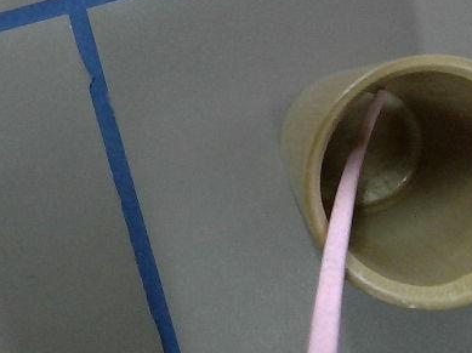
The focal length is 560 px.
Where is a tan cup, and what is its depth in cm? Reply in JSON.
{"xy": [458, 198], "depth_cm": 23.7}
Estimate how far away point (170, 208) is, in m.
0.310
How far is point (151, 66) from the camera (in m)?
0.308
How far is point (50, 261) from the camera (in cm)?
31.0
